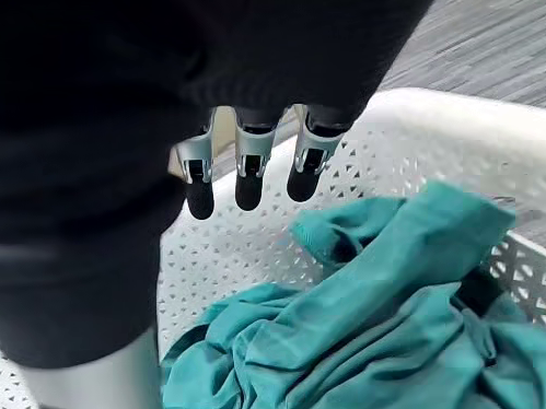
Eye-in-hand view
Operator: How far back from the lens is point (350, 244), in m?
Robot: Depth: 0.232 metres.
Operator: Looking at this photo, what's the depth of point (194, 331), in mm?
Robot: 252 millimetres, roughly.
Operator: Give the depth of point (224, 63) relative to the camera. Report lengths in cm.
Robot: Close to 5.7 centimetres.
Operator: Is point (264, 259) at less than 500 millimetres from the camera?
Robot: yes
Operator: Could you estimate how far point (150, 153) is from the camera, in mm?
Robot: About 50 millimetres from the camera.
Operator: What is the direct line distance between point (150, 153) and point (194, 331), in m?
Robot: Approximately 0.234 metres.
